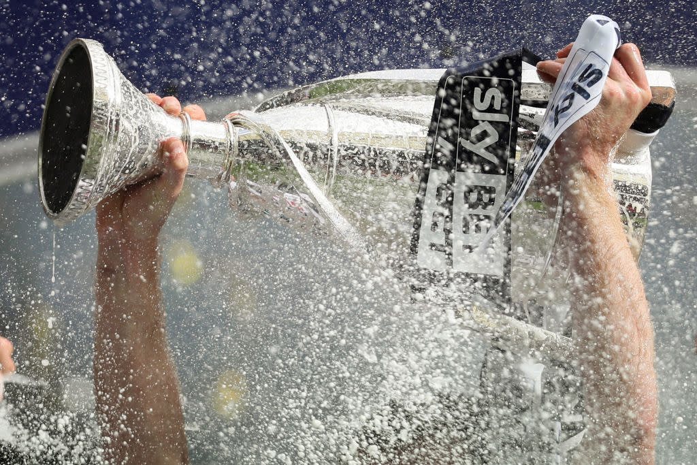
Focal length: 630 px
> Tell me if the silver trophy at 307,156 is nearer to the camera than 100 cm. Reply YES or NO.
YES.
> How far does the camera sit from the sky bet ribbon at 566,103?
Somewhere near 58.2 cm.
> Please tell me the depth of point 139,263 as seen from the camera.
About 82.8 cm from the camera.
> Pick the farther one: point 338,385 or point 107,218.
Point 338,385, it's more distant.
